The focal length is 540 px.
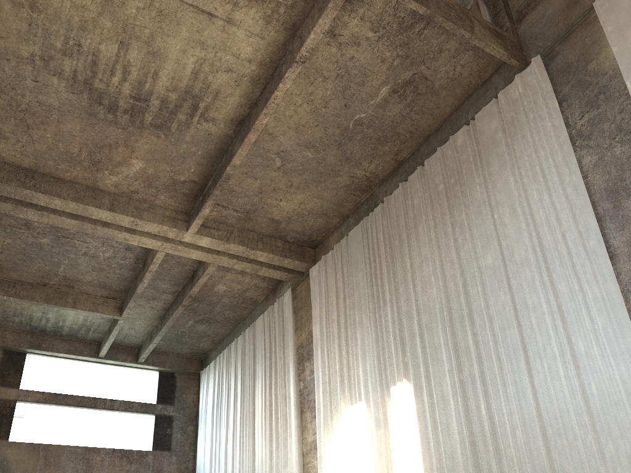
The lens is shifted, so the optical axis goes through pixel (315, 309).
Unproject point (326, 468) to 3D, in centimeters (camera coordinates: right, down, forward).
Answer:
(24, 356, 1209)

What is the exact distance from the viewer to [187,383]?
21703 millimetres

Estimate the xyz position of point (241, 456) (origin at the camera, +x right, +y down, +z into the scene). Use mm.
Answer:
(-2233, 4404, 16284)

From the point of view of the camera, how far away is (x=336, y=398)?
40.5 feet

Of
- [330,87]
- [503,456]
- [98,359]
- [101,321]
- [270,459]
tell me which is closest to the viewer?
[503,456]

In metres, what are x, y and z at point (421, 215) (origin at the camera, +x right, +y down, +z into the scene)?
(2.13, -1.90, 10.87)

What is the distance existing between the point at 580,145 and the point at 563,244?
1579 millimetres

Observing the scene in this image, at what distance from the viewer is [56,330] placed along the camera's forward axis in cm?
1907

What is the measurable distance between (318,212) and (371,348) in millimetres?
4058

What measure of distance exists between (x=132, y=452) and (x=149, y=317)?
202 inches

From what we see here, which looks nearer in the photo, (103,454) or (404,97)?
(404,97)

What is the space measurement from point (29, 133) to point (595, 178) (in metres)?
10.3

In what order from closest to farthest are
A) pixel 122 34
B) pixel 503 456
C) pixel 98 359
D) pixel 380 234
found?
pixel 503 456 → pixel 122 34 → pixel 380 234 → pixel 98 359

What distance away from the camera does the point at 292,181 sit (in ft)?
41.0

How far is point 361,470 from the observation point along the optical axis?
433 inches

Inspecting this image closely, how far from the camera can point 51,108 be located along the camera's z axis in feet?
33.8

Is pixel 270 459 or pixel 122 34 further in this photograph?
pixel 270 459

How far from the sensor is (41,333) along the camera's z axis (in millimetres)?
19226

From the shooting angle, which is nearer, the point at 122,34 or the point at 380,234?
the point at 122,34

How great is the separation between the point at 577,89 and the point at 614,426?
511 centimetres

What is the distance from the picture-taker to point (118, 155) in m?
11.5

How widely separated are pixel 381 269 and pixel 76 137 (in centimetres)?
685

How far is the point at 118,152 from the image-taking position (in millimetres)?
11428
